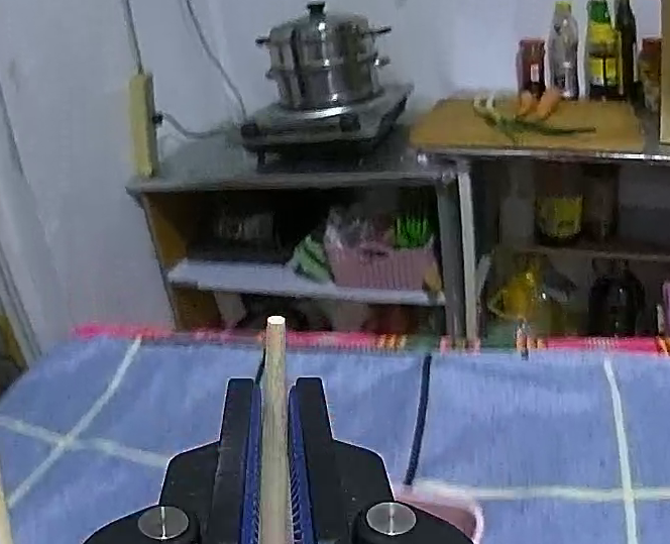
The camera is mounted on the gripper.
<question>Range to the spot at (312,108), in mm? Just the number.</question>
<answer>1299</answer>
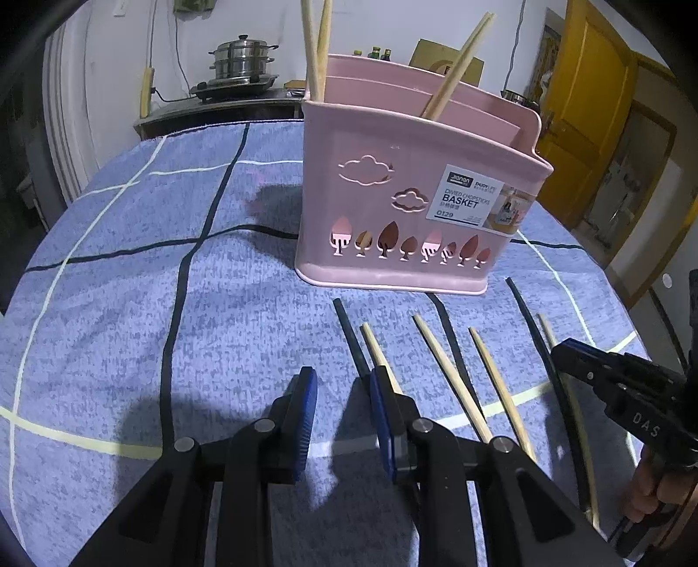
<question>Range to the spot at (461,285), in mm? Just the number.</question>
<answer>180</answer>
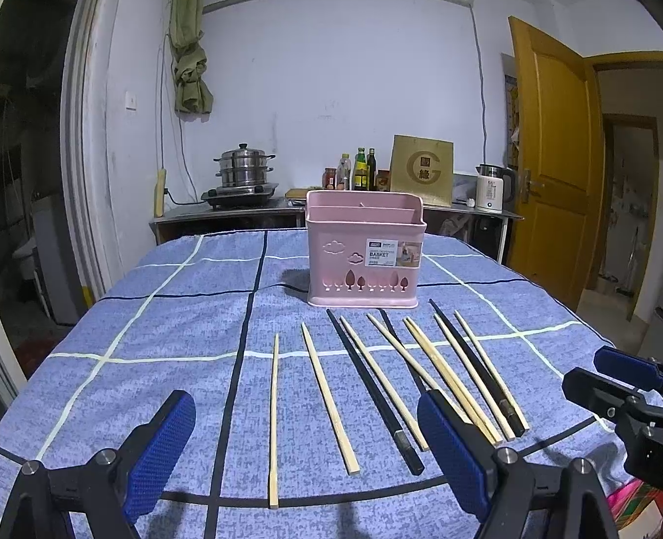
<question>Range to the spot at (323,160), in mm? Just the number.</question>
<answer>1678</answer>
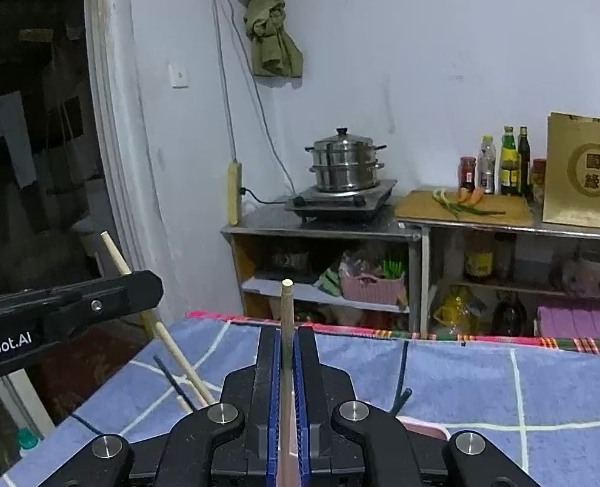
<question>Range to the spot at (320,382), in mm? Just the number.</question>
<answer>93</answer>
